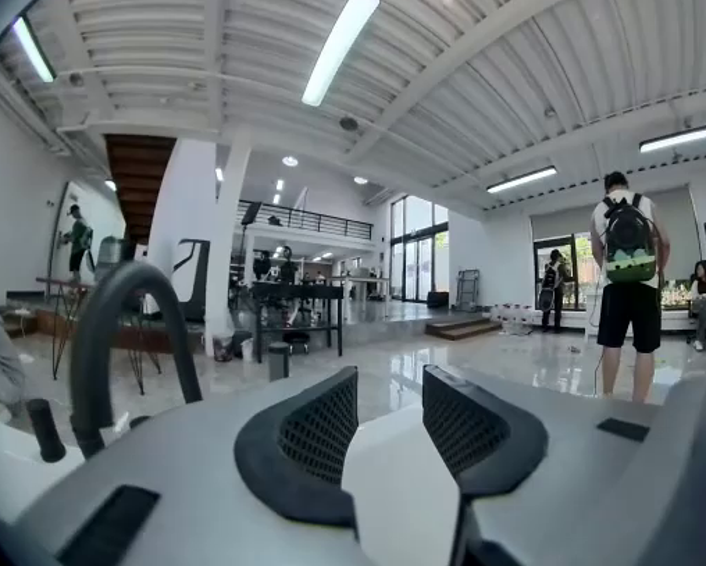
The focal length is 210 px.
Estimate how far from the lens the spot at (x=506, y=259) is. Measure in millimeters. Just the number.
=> 4214
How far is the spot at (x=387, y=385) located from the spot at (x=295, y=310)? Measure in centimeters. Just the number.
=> 140.7
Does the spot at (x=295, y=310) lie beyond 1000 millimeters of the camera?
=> yes
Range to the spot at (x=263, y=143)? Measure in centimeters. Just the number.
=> 246.3
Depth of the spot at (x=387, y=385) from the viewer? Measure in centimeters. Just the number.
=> 180.1
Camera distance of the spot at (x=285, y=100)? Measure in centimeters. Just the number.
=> 197.9
